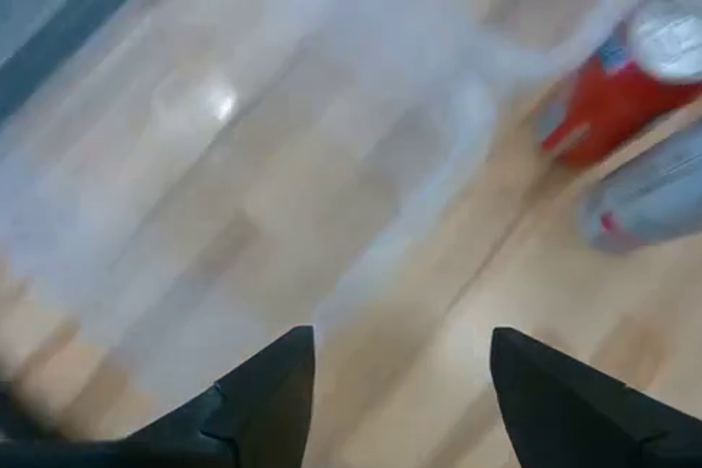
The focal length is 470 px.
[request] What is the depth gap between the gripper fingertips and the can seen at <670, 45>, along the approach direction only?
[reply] Still 0.158 m.
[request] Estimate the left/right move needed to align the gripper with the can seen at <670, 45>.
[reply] Just about 0.143 m right.
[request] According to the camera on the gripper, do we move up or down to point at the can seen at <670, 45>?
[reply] Move the hand up.
